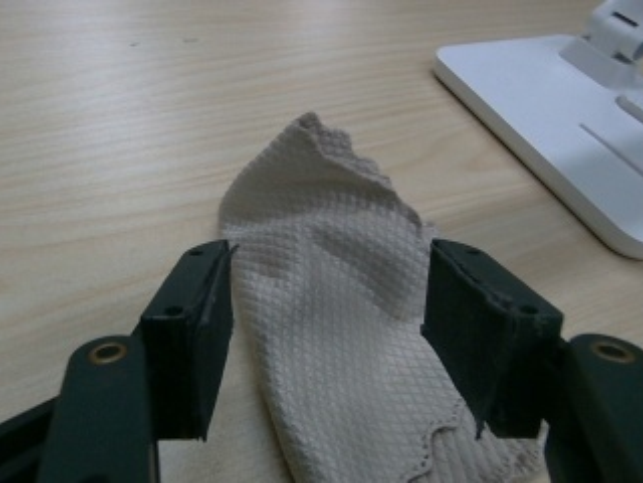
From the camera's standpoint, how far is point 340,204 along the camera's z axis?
0.134 metres

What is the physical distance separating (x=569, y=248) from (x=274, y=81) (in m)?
0.171

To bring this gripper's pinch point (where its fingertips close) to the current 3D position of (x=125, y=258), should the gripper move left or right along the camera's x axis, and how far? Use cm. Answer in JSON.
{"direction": "left", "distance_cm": 7.2}

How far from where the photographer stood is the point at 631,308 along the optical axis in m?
0.177

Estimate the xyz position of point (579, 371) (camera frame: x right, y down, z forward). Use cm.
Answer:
(3.6, 1.8, 6.3)

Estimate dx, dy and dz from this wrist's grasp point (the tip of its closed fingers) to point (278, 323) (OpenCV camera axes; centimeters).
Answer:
(-1.5, 1.5, 0.7)

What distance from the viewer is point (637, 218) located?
7.60 inches

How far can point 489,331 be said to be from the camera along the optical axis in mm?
76

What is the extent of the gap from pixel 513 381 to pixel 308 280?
0.066 m

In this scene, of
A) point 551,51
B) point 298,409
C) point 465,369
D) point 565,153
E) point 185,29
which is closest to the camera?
point 465,369

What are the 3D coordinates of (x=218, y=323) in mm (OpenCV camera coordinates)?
(-20, 16, 84)

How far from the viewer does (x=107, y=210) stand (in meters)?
0.163

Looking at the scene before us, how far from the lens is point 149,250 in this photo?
0.508 ft

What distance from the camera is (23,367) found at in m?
0.120

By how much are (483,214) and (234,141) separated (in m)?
0.119

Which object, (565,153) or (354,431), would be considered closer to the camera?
(354,431)

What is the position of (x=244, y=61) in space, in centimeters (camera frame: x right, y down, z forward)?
(-4.6, -10.6, 25.3)

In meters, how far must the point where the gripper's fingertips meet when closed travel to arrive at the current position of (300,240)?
0.024

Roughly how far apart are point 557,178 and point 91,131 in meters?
0.216

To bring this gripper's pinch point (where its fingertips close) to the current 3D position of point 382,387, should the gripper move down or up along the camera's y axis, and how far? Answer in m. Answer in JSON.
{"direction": "down", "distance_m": 0.031}

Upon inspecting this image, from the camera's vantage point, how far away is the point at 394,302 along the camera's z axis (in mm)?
137

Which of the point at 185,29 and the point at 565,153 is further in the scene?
the point at 185,29

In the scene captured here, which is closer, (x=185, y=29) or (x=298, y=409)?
(x=298, y=409)

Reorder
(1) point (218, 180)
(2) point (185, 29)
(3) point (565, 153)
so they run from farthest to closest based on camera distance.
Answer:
(2) point (185, 29) > (3) point (565, 153) > (1) point (218, 180)

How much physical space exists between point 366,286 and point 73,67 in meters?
0.199

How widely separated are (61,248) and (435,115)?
0.198 meters

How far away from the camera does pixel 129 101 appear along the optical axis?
8.28 inches
